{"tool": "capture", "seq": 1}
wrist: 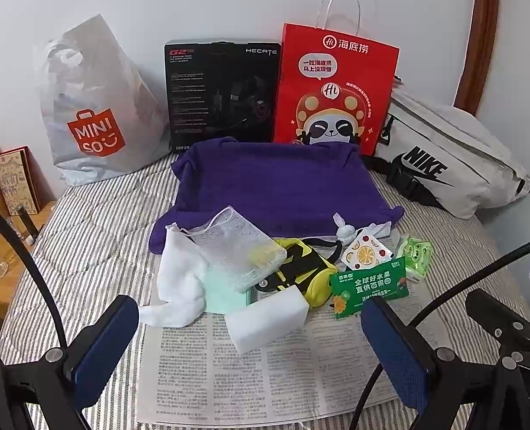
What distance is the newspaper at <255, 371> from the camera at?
approximately 24.2 centimetres

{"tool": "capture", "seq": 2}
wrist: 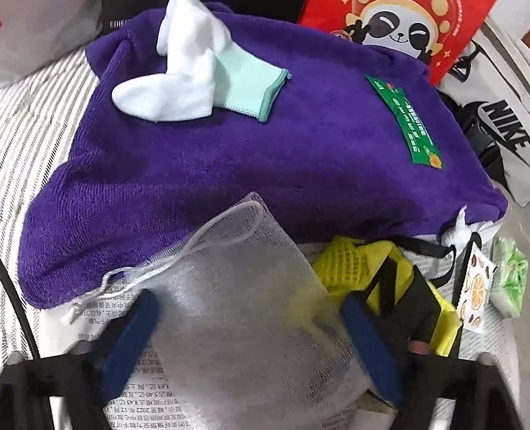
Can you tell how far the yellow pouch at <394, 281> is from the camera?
approximately 12.9 centimetres

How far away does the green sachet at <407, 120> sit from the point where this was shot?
approximately 24.1 centimetres

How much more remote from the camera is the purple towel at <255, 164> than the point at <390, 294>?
approximately 3.3 centimetres

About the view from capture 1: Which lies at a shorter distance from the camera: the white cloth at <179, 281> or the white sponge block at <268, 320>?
the white sponge block

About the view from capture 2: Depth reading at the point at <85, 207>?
approximately 8.8 centimetres

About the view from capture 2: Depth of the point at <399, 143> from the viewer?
approximately 21.8 centimetres

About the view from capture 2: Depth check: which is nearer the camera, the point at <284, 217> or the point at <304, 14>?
the point at <284, 217>

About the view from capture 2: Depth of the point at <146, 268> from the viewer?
approximately 11.7 centimetres

